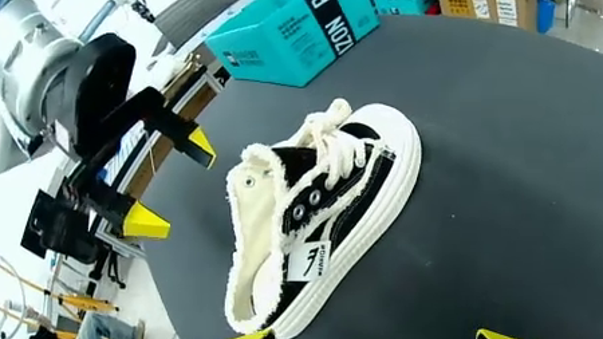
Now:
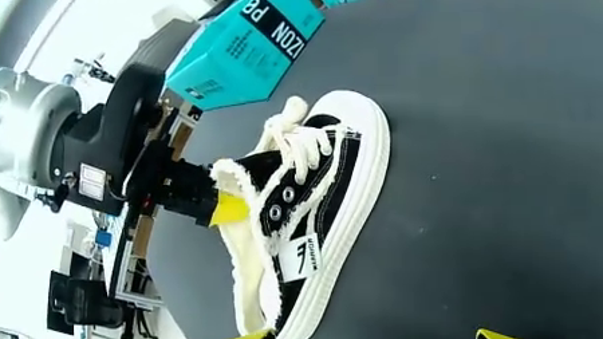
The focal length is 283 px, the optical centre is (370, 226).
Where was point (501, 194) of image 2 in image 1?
[512, 249]
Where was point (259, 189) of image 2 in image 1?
[289, 185]
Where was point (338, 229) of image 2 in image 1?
[351, 242]
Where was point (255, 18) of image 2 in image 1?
[315, 4]
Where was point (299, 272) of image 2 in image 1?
[304, 275]
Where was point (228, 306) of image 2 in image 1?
[219, 286]
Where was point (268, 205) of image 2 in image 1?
[294, 204]
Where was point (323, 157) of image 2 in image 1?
[356, 168]
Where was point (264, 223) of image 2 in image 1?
[286, 220]
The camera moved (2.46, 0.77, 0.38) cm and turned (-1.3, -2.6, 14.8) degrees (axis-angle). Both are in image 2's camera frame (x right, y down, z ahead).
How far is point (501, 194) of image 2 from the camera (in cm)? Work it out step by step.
Match in image 1: (512, 249)
Lens distortion: too large to triangulate
Estimated depth: about 20.7 cm
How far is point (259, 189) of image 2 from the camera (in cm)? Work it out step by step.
Match in image 1: (289, 185)
Lens distortion: too large to triangulate
Estimated depth: about 18.5 cm
